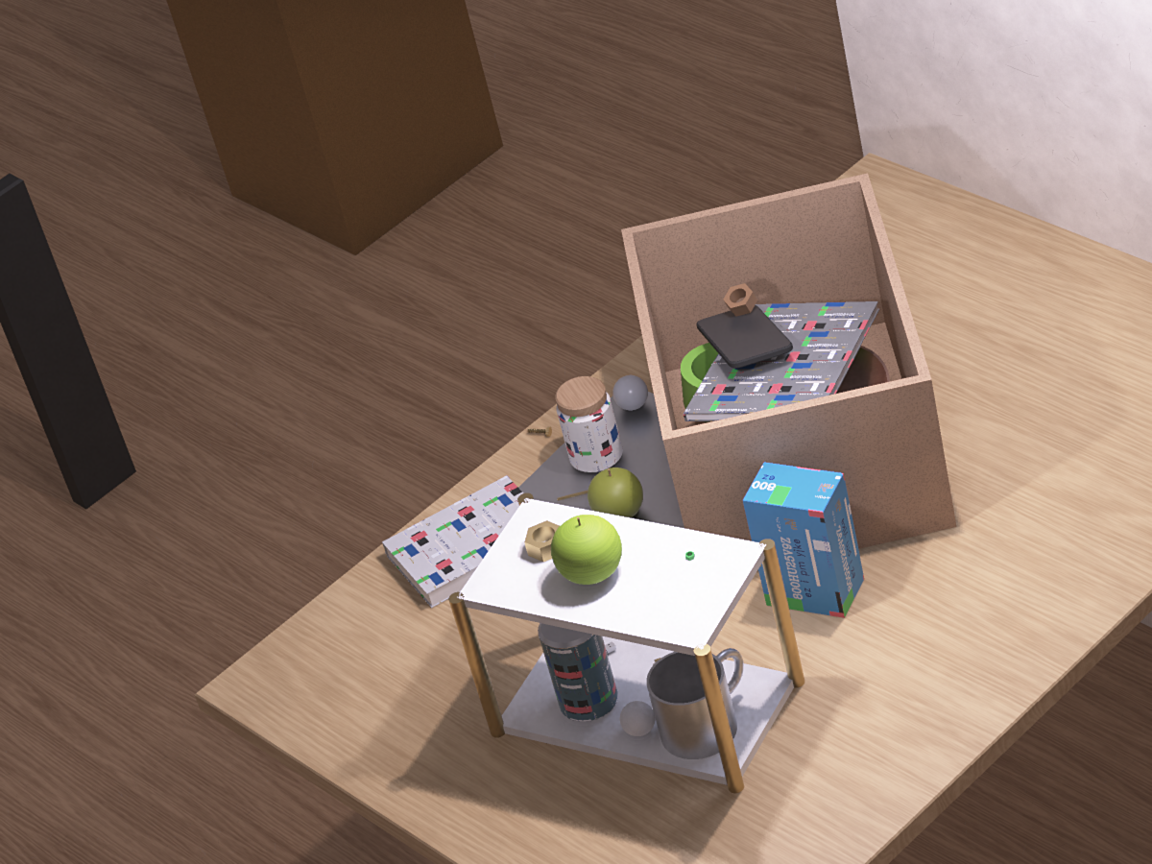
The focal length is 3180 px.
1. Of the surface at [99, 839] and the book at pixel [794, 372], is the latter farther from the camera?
No
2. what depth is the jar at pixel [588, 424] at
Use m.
The jar at pixel [588, 424] sits about 3.75 m away.
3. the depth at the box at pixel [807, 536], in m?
Approximately 3.46 m.
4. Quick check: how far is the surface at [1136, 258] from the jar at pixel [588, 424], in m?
About 0.72 m.
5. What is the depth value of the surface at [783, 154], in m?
Around 5.37 m.
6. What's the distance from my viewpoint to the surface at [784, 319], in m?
That's 3.72 m.
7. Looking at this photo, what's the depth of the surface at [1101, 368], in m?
It's 3.76 m away.
